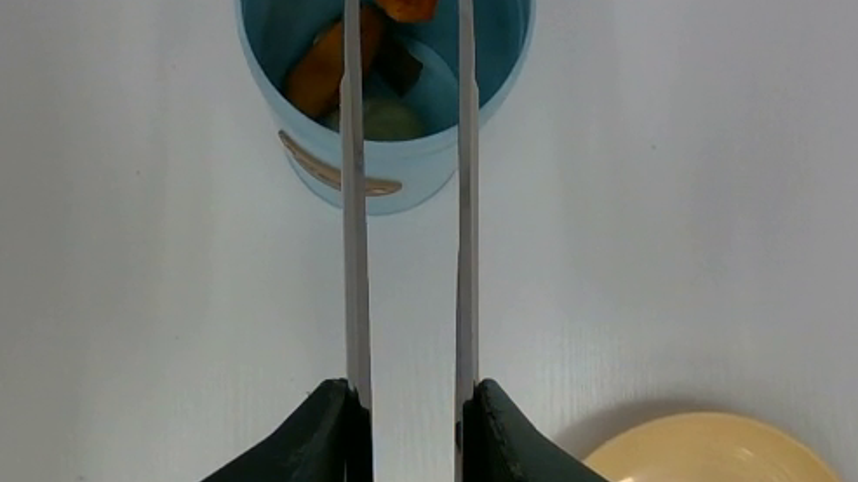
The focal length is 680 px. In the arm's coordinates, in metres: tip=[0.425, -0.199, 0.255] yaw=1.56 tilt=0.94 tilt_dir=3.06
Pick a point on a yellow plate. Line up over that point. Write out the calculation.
Yellow plate: pixel (719, 472)
Spot straight below the gripper: (373, 369)
Offset right in the image ~ 0.199 m
Offset up in the image ~ -0.060 m
Image right, in the arm's axes = (cos(yaw), sin(yaw)) = (cos(1.56), sin(1.56)) = (0.011, 1.000)
Image up, in the arm's axes = (-sin(yaw), cos(yaw)) = (-1.000, 0.011)
Move = offset right * image right + offset up * image up = 0.199 * (0.011, 1.000) + (-0.060) * (-1.000, 0.011) = (0.062, 0.198) m
New position = tip + move = (0.425, -0.199) + (0.062, 0.198) = (0.487, -0.001) m
Length of the move = sqrt(0.062**2 + 0.198**2) = 0.207 m
Already lined up (within 0.02 m)? 0.207 >= 0.02, so no
